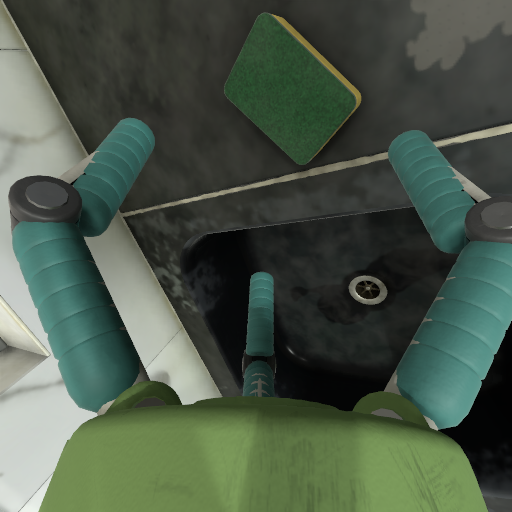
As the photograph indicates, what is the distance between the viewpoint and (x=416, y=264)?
1.530 ft

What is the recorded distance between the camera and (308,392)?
63.2 cm

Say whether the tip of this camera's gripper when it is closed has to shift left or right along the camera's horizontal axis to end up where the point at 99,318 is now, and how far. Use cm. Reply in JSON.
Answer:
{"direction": "left", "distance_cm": 3.7}

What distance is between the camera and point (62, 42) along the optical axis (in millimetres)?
319

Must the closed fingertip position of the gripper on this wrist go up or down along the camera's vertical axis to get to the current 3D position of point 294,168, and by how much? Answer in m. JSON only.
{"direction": "up", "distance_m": 0.062}

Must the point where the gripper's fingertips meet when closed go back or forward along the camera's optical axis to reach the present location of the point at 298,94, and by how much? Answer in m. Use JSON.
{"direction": "forward", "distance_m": 0.087}

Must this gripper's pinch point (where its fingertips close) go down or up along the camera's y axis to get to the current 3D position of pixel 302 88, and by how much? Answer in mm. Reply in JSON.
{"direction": "up", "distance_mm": 100}

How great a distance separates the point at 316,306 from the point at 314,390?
0.634 feet

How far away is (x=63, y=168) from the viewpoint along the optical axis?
0.371 meters

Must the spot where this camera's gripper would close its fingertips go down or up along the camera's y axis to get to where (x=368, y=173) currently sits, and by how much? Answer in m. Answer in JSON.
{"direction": "up", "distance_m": 0.049}

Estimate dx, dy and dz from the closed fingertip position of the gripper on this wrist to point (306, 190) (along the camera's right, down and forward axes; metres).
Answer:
(0.046, -0.041, 0.158)

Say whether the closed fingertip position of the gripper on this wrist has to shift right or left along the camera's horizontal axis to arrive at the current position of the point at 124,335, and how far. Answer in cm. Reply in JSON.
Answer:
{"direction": "left", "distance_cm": 3.3}

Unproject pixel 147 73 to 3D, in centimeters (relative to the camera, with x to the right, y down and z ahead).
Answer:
(-11.3, -19.0, 29.4)

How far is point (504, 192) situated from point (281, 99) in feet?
0.610

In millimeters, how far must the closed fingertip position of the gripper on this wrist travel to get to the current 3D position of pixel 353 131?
159

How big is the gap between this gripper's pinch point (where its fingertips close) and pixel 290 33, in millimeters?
151

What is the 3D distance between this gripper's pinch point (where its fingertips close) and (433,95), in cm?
17.3

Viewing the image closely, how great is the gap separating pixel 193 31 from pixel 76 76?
0.177 meters

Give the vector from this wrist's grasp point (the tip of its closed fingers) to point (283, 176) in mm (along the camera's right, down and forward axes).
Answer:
(23, -56, 161)

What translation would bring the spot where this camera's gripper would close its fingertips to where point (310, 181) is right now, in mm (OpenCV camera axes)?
(49, -49, 151)
